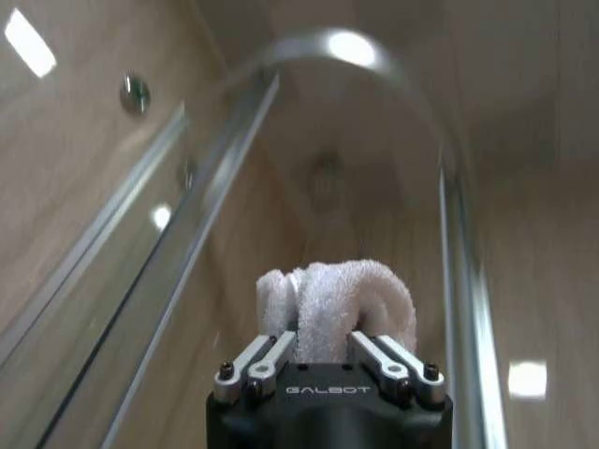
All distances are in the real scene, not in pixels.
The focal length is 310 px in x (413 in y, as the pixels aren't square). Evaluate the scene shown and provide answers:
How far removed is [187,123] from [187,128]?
1.3 cm

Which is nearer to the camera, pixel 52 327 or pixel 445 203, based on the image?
pixel 52 327

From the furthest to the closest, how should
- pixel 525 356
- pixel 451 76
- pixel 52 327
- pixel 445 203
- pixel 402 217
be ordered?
pixel 402 217 → pixel 451 76 → pixel 525 356 → pixel 445 203 → pixel 52 327

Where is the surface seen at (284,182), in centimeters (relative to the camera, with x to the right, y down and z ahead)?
(-8.7, -18.5, 160.3)

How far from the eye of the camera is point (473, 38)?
102.4 centimetres

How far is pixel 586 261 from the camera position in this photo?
98.5cm

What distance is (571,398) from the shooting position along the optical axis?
32.56 inches

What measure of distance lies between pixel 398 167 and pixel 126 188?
106.3cm

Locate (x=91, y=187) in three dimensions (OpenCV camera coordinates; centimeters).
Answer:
(-57.3, -8.7, 82.7)

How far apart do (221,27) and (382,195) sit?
2.967 feet

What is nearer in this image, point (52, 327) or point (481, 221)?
point (52, 327)

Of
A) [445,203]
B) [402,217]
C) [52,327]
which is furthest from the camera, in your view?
[402,217]

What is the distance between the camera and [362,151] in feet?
4.481

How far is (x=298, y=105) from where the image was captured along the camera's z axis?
1.333 meters

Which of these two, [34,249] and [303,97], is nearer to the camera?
[34,249]

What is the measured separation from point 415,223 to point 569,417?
75.4cm

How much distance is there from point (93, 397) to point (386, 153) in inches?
47.88

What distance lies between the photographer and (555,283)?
39.20 inches

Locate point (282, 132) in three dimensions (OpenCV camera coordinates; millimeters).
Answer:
(-91, -343, 1433)

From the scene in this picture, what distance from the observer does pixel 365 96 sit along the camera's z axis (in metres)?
1.228

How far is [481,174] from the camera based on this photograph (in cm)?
127.5

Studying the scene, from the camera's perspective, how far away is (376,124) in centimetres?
128.0

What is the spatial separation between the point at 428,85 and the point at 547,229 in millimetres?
586
